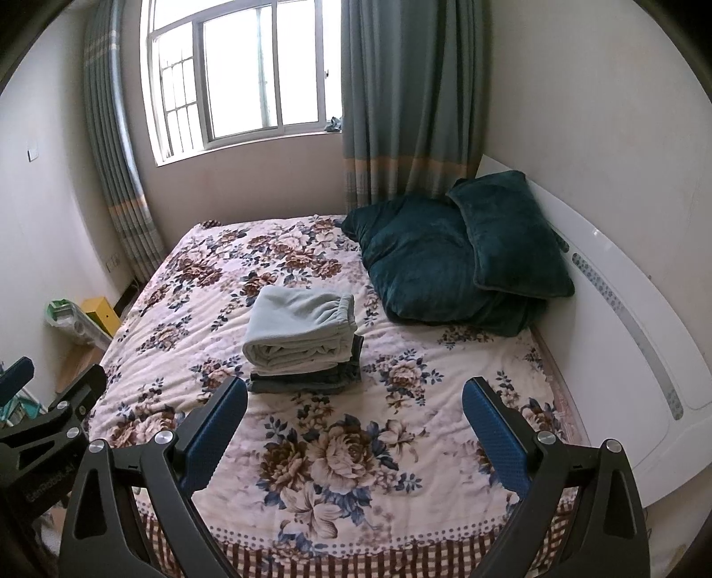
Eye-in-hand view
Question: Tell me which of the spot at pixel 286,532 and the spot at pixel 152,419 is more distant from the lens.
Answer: The spot at pixel 152,419

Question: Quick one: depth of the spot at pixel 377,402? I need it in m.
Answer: 0.728 m

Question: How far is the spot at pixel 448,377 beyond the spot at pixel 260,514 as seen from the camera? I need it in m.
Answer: 0.273 m

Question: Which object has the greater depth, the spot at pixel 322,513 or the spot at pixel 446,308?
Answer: The spot at pixel 446,308

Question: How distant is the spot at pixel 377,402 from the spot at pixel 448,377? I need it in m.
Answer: 0.230 m

